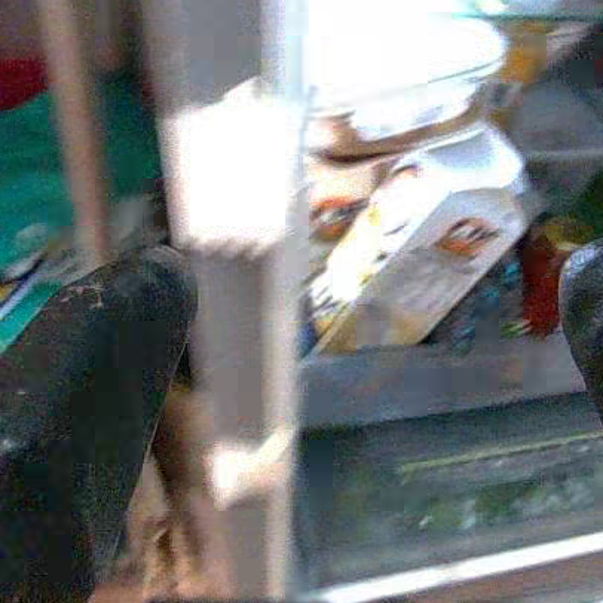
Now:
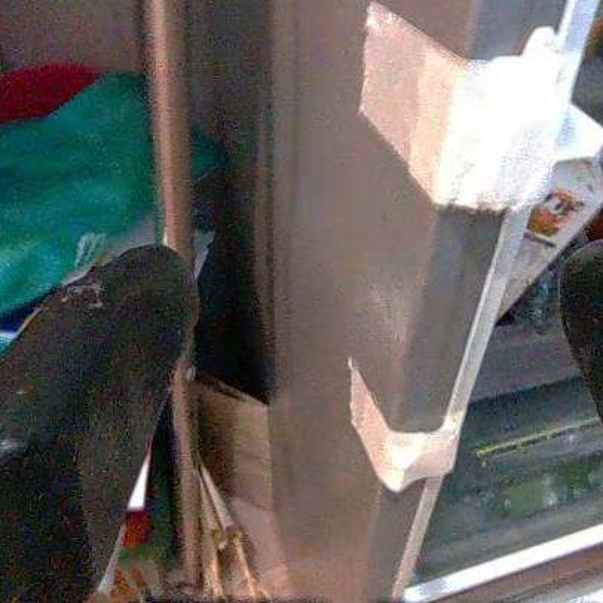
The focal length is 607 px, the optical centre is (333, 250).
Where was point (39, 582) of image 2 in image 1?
on the gripper
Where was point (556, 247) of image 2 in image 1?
[474, 274]
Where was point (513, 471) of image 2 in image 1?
[436, 490]
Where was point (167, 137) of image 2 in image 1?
[79, 141]
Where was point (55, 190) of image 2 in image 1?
[8, 181]
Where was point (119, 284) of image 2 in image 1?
on the gripper
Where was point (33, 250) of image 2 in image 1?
out of view
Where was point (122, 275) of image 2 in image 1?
on the gripper
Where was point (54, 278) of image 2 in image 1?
out of view
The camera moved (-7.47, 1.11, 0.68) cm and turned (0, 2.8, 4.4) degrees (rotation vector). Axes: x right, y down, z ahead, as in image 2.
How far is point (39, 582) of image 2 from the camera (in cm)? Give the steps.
In image 1: it moves with the camera, so can't triangulate
Depth by eye ≈ 6.1 cm
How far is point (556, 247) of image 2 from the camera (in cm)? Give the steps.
In image 1: (474, 274)
Lens distortion: small
Corrected for the turn = (474, 274) rotated by (0, -2.8, -4.4) degrees = (444, 264)
Shift in x = 444 - 556 = -112 px
Pixels from centre = 444 - 333 = 111 px
Depth = (focal length × move right - pixels from centre × move ahead) / shift = (607 × (-7.47) - 111 × 0.68) / (-112) = (-4534.29 - 75.48) / (-112) = -4609.77 / (-112) = 41.2 cm
